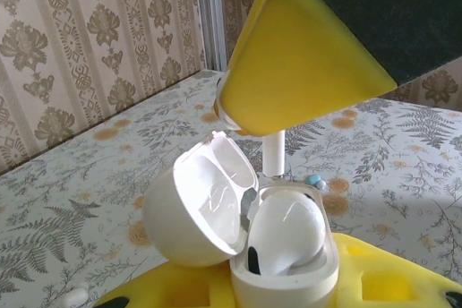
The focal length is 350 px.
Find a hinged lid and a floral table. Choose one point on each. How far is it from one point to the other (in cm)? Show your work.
Hinged lid: at (198, 212), depth ≈ 5.9 cm
Floral table: at (456, 208), depth ≈ 42.4 cm
Difference across the image ≈ 24.5 cm
Depth difference = 42.4 - 5.9 = 36.5 cm
Straight-line distance = √(difference across the image² + depth difference²) = √(24.5² + 36.5²) = 44.0 cm
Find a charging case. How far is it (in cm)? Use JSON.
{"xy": [285, 293], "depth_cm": 5.8}
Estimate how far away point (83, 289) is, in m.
0.326
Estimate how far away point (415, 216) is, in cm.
41.3
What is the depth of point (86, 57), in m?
0.599
